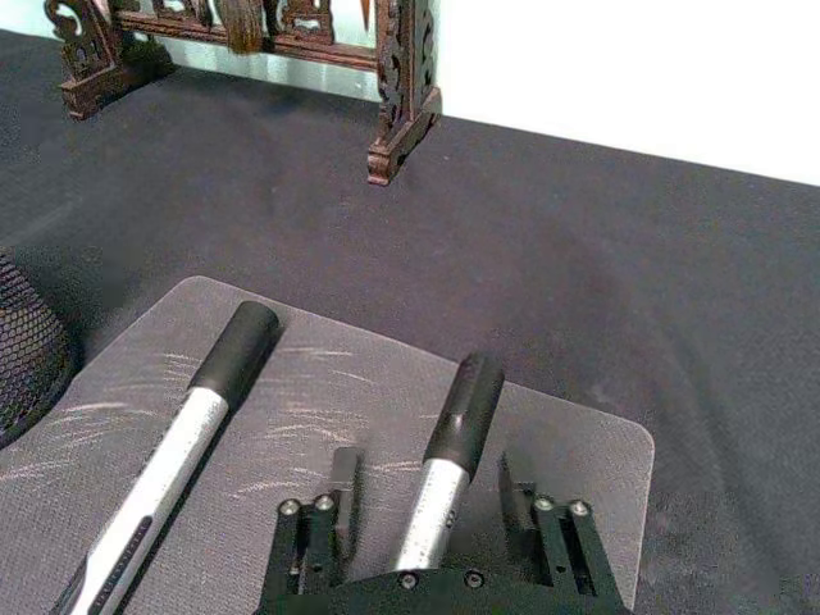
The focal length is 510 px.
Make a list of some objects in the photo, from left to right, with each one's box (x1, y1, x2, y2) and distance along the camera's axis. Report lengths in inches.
1. gray mat: [0, 277, 653, 615]; 8.3 in
2. brown wooden brush stand: [45, 0, 441, 186]; 15.1 in
3. silver black marker pen: [51, 301, 281, 615]; 7.6 in
4. silver black marker pen: [391, 354, 505, 571]; 6.6 in

